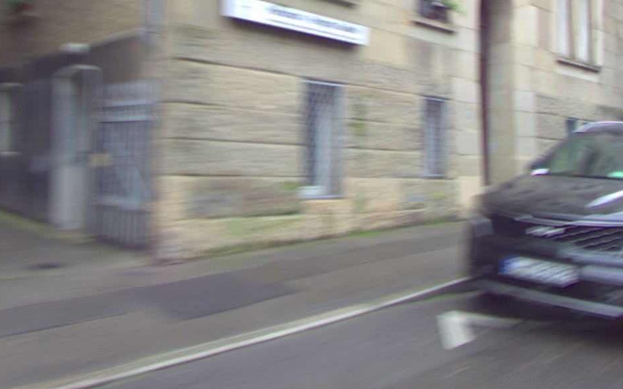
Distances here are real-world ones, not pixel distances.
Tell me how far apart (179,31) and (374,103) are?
338 centimetres

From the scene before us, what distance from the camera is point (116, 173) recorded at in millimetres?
8021

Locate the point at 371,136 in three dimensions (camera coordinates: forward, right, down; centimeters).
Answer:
(938, 82, -79)

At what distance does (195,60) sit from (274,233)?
87.3 inches

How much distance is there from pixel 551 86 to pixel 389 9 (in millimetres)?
5039

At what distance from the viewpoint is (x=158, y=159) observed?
722cm

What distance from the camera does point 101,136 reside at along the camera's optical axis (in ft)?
26.8

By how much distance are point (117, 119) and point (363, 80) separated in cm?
351

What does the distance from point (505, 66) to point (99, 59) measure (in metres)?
7.64

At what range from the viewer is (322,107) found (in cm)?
914

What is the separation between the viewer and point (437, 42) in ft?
34.8

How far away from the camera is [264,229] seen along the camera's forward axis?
25.9ft

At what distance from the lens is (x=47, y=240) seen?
7911 millimetres

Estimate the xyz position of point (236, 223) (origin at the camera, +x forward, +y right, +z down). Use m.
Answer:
(7.63, -0.88, 0.32)

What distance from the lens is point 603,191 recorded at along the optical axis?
17.9ft

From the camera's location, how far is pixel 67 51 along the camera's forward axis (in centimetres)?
904

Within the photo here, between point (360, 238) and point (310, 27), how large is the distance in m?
2.68

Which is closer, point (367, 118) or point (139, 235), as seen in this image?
point (139, 235)

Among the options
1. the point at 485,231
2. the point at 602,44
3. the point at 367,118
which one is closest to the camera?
the point at 485,231

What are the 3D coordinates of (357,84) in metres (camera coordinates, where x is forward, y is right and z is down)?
(9.20, 0.62, -1.47)

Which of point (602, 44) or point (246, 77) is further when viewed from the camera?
point (602, 44)

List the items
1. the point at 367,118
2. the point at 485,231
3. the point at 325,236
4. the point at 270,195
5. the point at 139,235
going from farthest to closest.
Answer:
1. the point at 367,118
2. the point at 325,236
3. the point at 270,195
4. the point at 139,235
5. the point at 485,231

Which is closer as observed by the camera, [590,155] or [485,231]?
[485,231]
